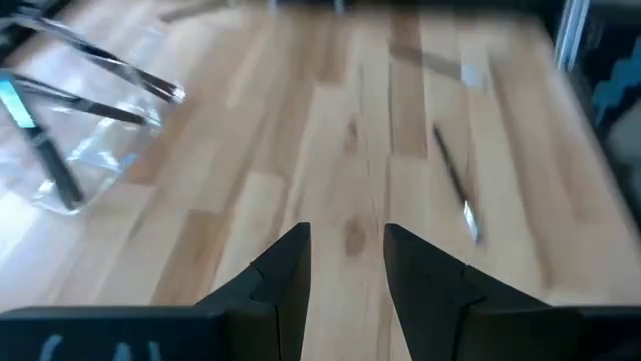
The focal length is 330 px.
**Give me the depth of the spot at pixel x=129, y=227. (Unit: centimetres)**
Depth: 28.9 centimetres.

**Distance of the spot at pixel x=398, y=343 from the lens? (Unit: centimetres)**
I'd estimate 23.9 centimetres.

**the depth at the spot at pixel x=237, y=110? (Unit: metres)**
Estimated at 0.382 metres.

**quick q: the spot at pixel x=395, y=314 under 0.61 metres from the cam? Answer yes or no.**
yes

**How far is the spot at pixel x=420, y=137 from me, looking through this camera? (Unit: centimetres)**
36.4 centimetres.

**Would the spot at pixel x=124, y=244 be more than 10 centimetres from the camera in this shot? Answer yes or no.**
yes

